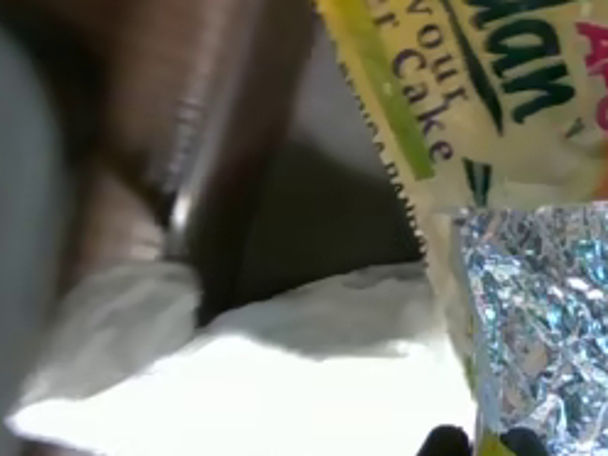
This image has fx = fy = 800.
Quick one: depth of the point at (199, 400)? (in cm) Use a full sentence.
The camera sees the point at (199, 400) at a depth of 14.5cm.

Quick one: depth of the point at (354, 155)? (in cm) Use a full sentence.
From the lens, the point at (354, 155) is about 17.0cm away.

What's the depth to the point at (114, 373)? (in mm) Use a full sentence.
The point at (114, 373) lies at roughly 146mm from the camera.

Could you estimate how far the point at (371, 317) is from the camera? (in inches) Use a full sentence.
From the viewpoint of this photo, the point at (371, 317) is 6.2in away.

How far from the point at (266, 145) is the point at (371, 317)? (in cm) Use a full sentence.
The segment joining the point at (371, 317) and the point at (266, 145) has a length of 4.2cm.

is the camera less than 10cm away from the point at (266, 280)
Nope.

